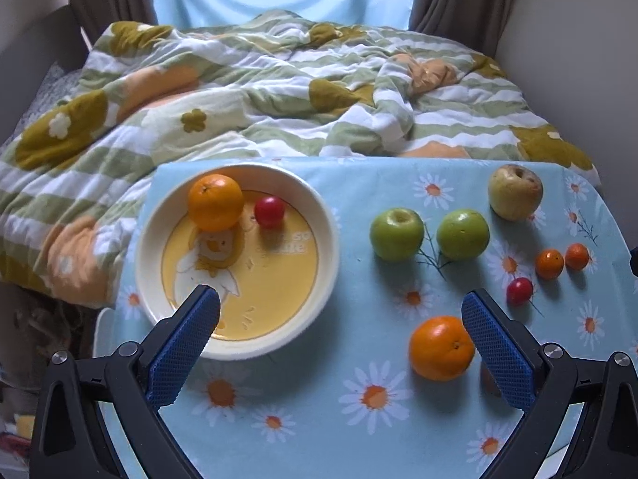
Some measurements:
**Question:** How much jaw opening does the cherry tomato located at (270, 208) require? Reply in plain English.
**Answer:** In reality, the cherry tomato located at (270, 208) is 3.0cm wide.

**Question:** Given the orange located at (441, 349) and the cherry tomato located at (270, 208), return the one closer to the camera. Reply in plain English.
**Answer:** Looking at the orange located at (441, 349) and the cherry tomato located at (270, 208), the camera sits closer to the orange.

